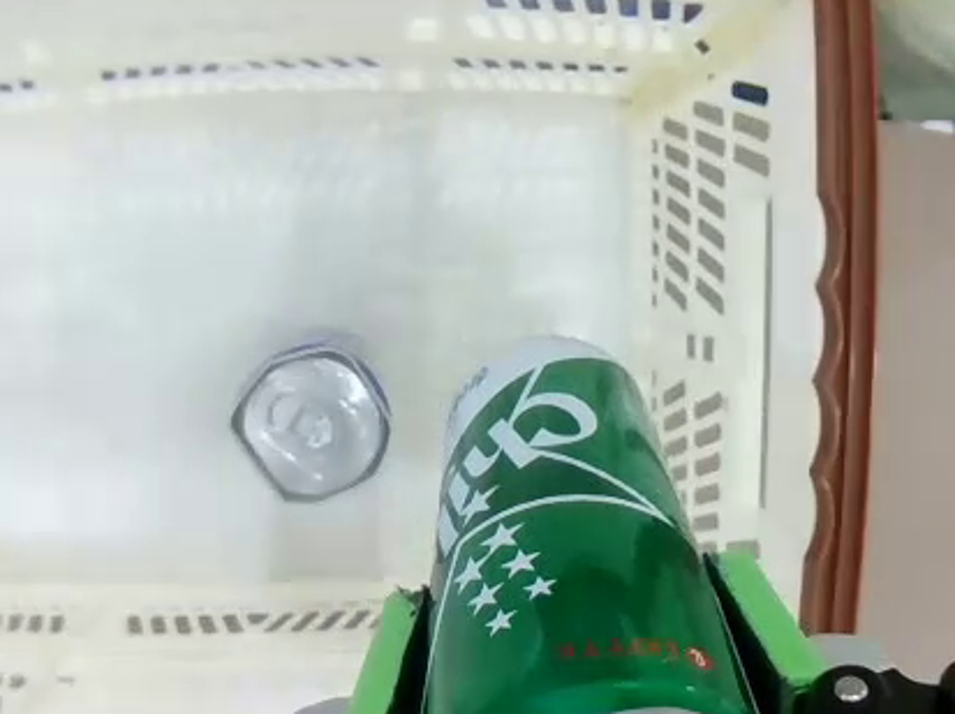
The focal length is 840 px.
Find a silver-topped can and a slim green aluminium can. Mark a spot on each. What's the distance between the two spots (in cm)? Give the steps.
Silver-topped can: at (308, 421), depth ≈ 38.7 cm
Slim green aluminium can: at (565, 544), depth ≈ 13.3 cm
Gap across the image ≈ 11.8 cm
Depth gap = 38.7 − 13.3 = 25.4 cm
Distance = √(gap across the image² + depth gap²) = √(11.8² + 25.4²) = 28.0 cm
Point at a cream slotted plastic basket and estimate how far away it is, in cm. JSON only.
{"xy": [840, 287], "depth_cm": 22.1}
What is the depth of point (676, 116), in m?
0.34
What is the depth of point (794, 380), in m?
0.24
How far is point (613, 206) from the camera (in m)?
0.41
